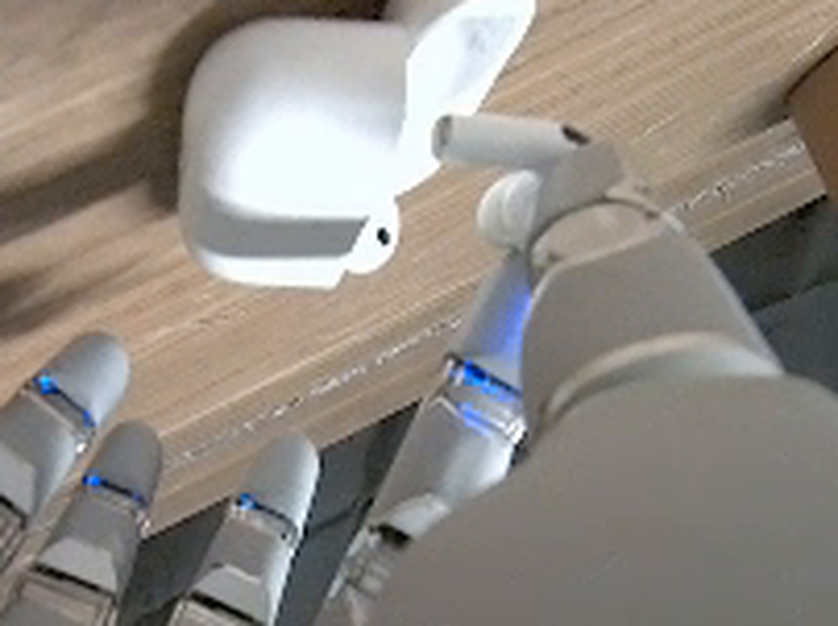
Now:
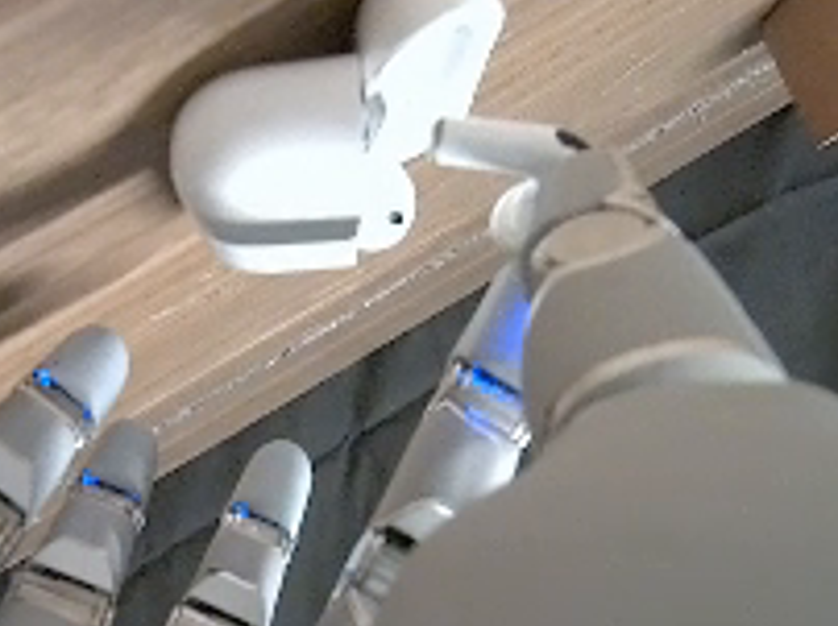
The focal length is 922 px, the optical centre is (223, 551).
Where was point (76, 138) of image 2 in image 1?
[45, 98]
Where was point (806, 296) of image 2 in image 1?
[831, 390]
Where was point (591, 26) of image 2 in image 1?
[610, 65]
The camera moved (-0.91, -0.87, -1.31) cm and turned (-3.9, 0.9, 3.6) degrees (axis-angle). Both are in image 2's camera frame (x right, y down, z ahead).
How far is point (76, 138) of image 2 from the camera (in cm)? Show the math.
Same point in image 1: (45, 98)
Lens distortion: small, but non-square pixels can throw off triangulation
Depth ≈ 13.9 cm
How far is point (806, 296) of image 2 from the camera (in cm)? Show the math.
Same point in image 1: (831, 390)
Lens distortion: small, but non-square pixels can throw off triangulation
Depth ≈ 80.2 cm
